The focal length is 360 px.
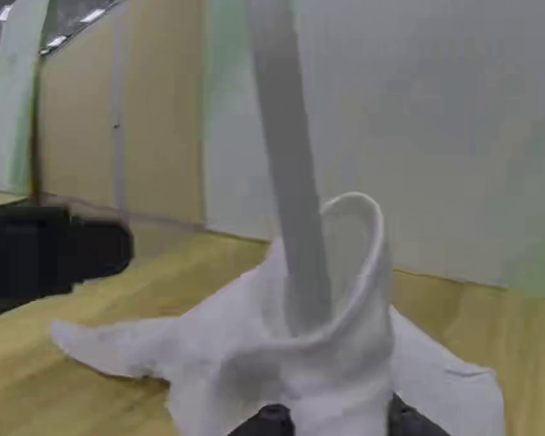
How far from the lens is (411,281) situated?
53.2 cm

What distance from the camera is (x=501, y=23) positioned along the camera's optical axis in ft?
1.29

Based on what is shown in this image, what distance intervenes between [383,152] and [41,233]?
1.616ft

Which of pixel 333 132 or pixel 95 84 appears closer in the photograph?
pixel 333 132

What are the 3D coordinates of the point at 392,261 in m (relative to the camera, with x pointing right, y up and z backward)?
(0.200, -0.074, -0.580)

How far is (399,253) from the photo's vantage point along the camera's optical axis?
569mm

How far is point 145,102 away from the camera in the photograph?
927 mm

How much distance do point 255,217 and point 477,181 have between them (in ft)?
1.44

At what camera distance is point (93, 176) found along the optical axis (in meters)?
1.21

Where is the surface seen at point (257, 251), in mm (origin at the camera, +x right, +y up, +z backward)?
(-31, -64, -710)

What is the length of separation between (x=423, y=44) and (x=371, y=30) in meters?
0.09

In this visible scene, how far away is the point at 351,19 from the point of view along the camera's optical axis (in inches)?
21.01

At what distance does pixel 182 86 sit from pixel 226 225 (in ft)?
1.12

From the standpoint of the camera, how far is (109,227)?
8.60 inches

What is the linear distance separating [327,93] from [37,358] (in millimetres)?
585

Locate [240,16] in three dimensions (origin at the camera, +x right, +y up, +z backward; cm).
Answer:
(-8.0, 40.8, -67.2)

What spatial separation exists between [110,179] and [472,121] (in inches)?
41.81

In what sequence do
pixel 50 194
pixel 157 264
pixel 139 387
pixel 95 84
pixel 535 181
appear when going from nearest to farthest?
pixel 139 387 → pixel 535 181 → pixel 157 264 → pixel 95 84 → pixel 50 194

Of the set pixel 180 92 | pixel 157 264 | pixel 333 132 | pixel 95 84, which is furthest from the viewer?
pixel 95 84

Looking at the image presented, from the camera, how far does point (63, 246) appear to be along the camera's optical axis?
19.1cm

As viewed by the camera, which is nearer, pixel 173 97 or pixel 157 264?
pixel 157 264

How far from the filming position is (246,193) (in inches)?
29.54

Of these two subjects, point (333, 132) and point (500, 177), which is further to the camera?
point (333, 132)
